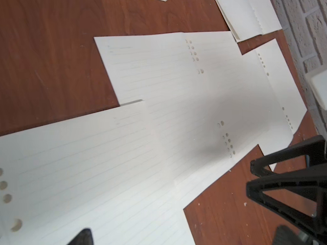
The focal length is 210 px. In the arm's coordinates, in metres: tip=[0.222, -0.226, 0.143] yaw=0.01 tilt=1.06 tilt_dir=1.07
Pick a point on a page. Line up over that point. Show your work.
Page: pixel (101, 173)
Where the gripper would land: (92, 218)
Gap right in the image ≈ 0.001 m
Gap up in the image ≈ 0.036 m
Image right, in the arm's axes = (cos(yaw), sin(yaw)) = (cos(0.01), sin(0.01)) = (1.000, 0.010)
Image up, in the arm's axes = (-sin(yaw), cos(yaw)) = (-0.010, 1.000)
Move = gap right · image right + gap up · image up = 0.001 · (1.000, 0.010) + 0.036 · (-0.010, 1.000) = (0.001, 0.036) m
Goal = tip + move = (0.222, -0.226) + (0.001, 0.036) = (0.223, -0.190) m
Length of the move = √(0.001² + 0.036²) = 0.036 m
Lined up already (within 0.02 m)? 0.036 ≥ 0.02, so no
